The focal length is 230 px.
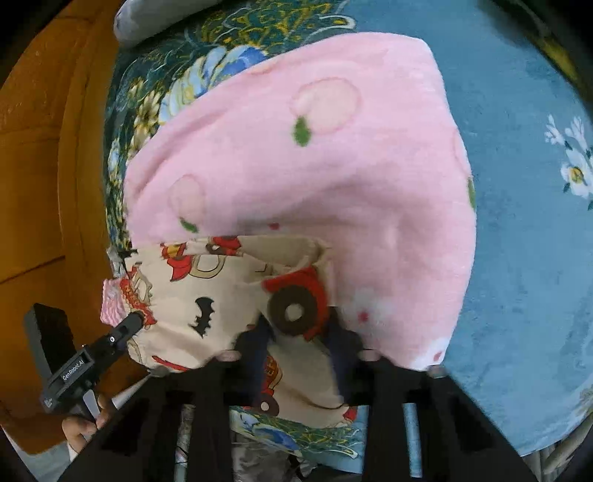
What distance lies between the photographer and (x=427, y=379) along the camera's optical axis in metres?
0.064

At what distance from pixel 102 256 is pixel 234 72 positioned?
0.430m

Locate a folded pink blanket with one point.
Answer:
(315,167)

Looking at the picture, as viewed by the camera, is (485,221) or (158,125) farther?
(158,125)

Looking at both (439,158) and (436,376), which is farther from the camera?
(439,158)

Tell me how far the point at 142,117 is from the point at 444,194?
0.353 metres

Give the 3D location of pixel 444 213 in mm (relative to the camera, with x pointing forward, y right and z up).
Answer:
(103, 80, 21)

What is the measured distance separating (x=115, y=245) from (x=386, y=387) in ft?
1.429

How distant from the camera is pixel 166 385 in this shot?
6.0 cm

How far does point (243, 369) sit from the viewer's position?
75 millimetres

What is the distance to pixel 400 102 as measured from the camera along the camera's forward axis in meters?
0.099

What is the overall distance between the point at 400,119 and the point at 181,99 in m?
0.241

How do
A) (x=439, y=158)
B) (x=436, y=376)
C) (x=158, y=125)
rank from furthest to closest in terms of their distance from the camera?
(x=158, y=125) → (x=439, y=158) → (x=436, y=376)

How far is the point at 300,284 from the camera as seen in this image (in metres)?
0.119

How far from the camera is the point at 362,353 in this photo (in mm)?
83

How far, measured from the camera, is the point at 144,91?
0.689 feet

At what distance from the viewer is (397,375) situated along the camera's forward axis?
0.224 feet

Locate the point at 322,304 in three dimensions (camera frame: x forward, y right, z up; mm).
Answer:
(116, 14, -27)
